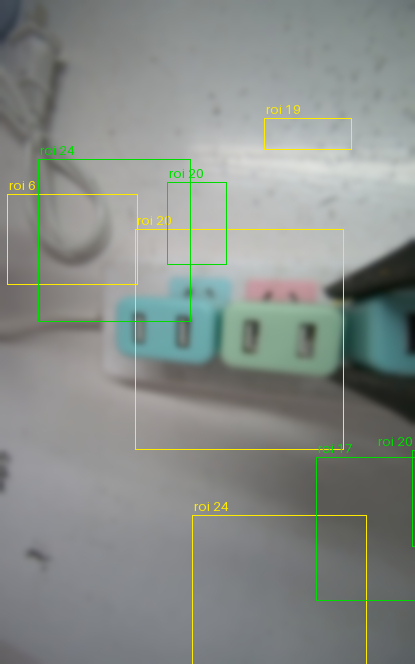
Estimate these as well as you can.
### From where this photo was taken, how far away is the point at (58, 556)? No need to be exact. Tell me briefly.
23 cm, roughly.

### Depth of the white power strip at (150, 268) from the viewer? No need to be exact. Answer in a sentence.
Its depth is about 14 cm.

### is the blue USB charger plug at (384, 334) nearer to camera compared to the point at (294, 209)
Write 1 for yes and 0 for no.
1

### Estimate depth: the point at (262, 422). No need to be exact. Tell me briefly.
Roughly 17 cm from the viewpoint.

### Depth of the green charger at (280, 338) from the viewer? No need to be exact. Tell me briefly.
9 cm from the camera.

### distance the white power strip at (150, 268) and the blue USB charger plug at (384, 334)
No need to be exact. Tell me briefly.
Around 11 cm.

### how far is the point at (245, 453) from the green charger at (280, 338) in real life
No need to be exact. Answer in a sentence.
The distance is about 12 cm.

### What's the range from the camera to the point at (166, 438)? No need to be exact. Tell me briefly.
Somewhere near 19 cm.

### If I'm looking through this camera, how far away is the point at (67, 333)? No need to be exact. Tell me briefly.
Somewhere near 19 cm.

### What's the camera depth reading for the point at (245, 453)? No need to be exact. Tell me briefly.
Depth: 17 cm.

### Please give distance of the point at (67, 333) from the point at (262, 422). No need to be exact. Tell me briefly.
Close to 16 cm.

